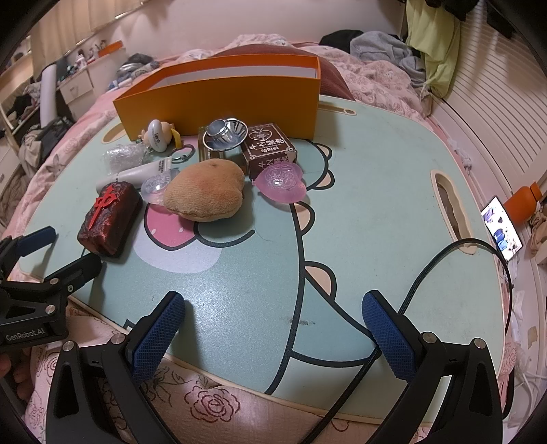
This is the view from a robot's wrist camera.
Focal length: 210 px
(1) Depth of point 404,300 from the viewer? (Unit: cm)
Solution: Around 10.9 cm.
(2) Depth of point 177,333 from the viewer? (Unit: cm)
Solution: Around 10.1 cm.
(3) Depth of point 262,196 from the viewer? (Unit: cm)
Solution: Around 15.4 cm.
